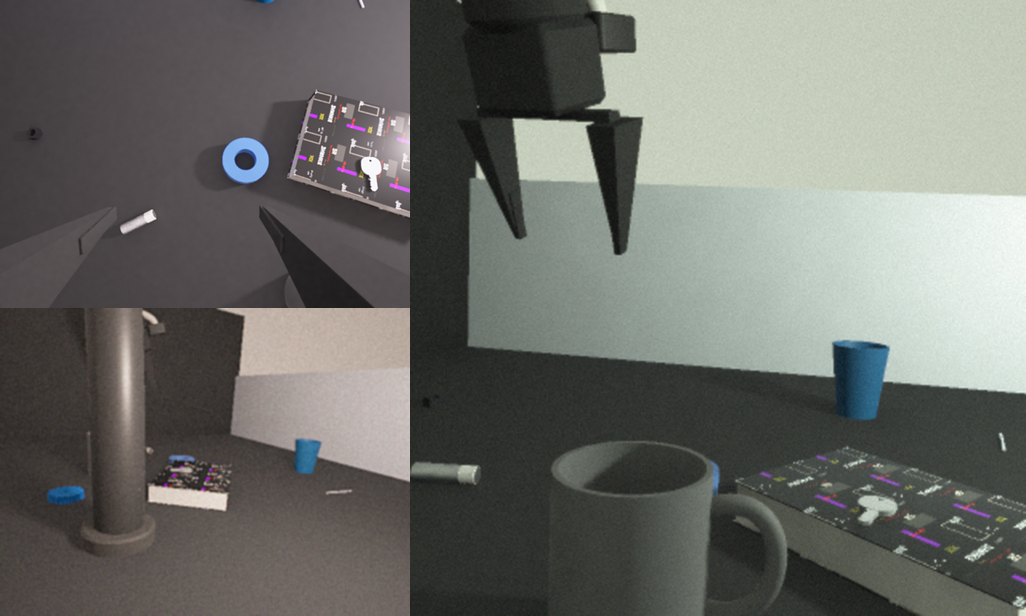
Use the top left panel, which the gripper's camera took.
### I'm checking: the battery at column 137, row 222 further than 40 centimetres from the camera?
no

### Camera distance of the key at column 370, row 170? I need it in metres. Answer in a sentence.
Relative to the camera, the key at column 370, row 170 sits at a depth of 0.271 metres.

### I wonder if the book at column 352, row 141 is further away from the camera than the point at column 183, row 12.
no

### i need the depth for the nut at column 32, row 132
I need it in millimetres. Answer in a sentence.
The nut at column 32, row 132 sits 359 millimetres from the camera.

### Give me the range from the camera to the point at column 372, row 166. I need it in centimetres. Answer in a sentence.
The point at column 372, row 166 sits 27.2 centimetres from the camera.

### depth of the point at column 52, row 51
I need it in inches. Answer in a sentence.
The camera sees the point at column 52, row 51 at a depth of 16.0 inches.

